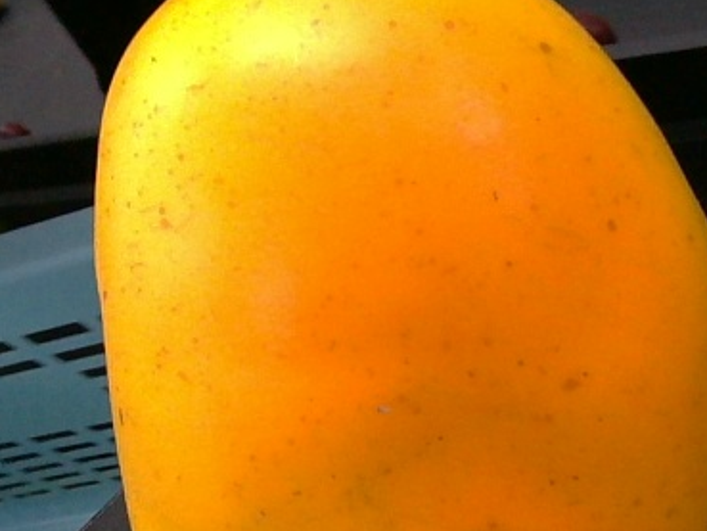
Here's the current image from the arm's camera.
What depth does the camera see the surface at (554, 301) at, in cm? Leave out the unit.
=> 6.1
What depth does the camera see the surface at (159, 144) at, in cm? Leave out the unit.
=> 6.6
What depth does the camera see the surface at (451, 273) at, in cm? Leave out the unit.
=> 6.1
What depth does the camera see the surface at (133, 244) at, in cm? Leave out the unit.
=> 6.7
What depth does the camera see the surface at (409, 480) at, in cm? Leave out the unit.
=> 6.0
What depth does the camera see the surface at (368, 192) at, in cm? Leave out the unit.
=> 6.1
